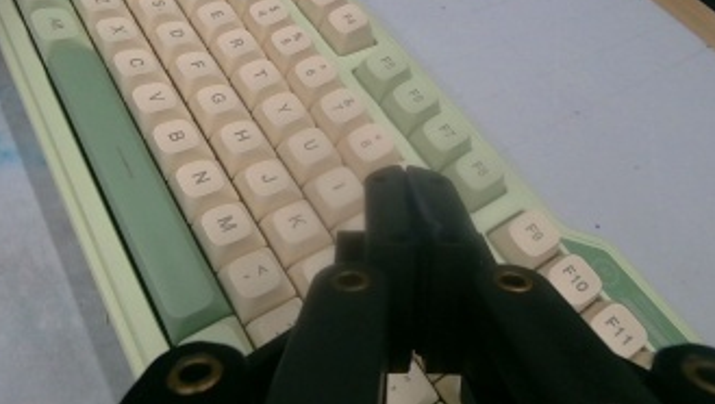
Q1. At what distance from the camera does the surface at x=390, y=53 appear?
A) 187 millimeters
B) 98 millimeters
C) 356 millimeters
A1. A

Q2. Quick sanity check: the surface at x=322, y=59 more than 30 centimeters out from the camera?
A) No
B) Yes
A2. A

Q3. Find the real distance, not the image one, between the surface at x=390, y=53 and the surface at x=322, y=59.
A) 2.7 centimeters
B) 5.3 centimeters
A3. A

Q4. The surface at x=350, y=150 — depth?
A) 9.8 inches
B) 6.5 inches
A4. B

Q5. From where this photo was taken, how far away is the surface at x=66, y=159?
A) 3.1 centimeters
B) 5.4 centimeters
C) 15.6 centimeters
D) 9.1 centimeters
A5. C

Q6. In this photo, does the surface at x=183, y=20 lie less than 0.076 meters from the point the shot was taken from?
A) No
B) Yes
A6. A

